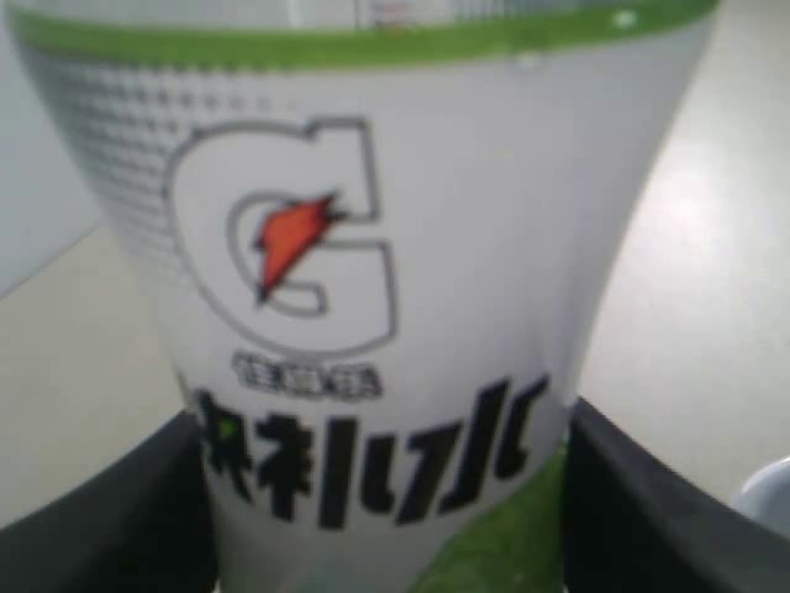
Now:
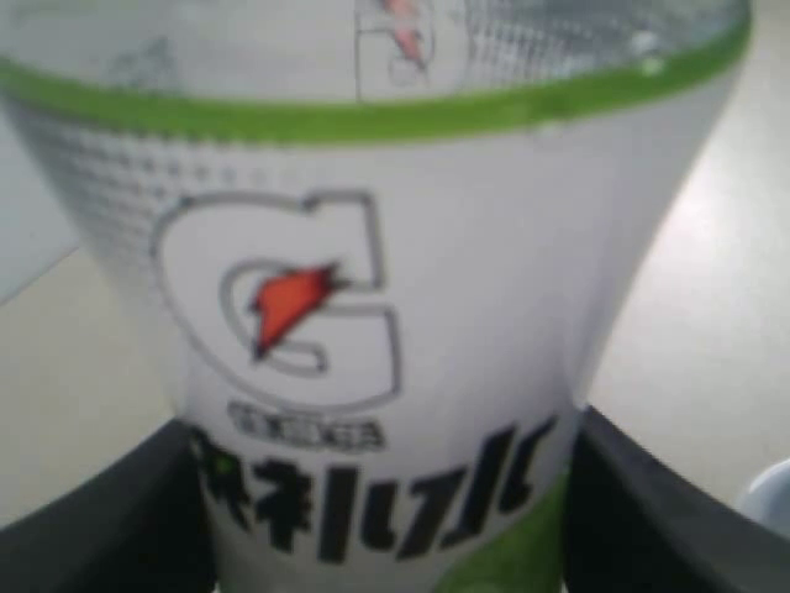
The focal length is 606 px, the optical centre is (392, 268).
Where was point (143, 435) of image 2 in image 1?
[145, 433]
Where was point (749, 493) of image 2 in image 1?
[745, 492]
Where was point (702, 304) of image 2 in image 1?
[700, 305]
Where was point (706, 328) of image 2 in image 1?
[703, 329]
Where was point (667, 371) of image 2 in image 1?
[664, 371]
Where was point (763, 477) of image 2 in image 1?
[759, 476]
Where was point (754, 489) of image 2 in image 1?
[750, 488]
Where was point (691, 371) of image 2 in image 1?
[689, 371]
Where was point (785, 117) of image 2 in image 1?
[783, 120]
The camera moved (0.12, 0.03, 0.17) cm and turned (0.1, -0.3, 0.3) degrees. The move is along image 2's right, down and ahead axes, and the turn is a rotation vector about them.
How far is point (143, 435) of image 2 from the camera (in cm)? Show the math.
Match in image 1: (145, 433)
Lens distortion: small
With the camera's turn undone = (145, 433) rotated by (-0.1, 0.3, -0.3) degrees = (149, 435)
Shift in x = 149 − 143 = 6 px, too small to triangulate
Estimated depth ≈ 21.9 cm
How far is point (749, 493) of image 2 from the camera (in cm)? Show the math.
Match in image 1: (745, 492)
Lens distortion: small
With the camera's turn undone = (745, 492) rotated by (-0.1, 0.3, -0.3) degrees = (751, 492)
Shift in x = 751 − 749 = 2 px, too small to triangulate
Estimated depth ≈ 15.5 cm
